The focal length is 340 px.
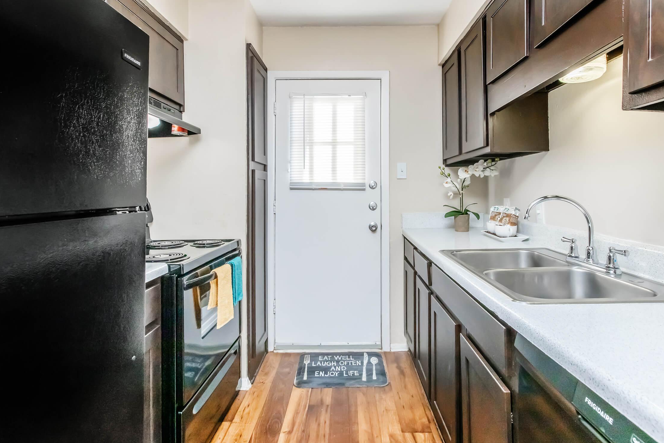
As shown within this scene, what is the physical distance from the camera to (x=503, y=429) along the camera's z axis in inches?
35.1

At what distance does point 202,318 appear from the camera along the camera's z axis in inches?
58.1

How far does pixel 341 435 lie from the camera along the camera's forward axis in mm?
1645

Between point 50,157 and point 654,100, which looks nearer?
point 50,157

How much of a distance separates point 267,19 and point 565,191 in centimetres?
214

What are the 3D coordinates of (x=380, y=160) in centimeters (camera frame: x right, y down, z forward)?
(36, -45, 249)

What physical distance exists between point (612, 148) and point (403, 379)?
164 centimetres

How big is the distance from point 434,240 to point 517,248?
424 millimetres

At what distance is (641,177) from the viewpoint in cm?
122

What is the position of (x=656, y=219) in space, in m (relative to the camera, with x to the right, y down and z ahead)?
(1.10, -0.01, 1.16)

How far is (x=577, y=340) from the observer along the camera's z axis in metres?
0.66

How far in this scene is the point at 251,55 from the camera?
6.81 feet

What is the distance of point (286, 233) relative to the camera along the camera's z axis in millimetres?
2511

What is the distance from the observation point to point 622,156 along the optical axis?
1.31 m

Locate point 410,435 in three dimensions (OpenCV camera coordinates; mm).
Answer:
(375, 1019, 1638)

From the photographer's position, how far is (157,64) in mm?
1770

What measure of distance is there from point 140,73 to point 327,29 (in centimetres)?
206

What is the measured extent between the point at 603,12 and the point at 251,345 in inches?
86.5

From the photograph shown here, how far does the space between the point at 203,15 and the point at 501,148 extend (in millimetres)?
1876

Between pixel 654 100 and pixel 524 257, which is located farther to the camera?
pixel 524 257

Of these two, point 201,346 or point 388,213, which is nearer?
point 201,346

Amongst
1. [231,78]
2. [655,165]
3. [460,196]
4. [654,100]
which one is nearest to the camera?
[654,100]

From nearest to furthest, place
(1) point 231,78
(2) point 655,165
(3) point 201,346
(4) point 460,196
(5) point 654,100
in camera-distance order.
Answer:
(5) point 654,100, (2) point 655,165, (3) point 201,346, (1) point 231,78, (4) point 460,196
